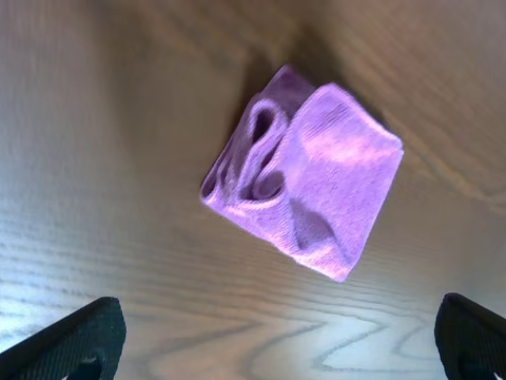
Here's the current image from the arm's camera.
the purple cloth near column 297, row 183 lateral side vs the fingertips: Right.
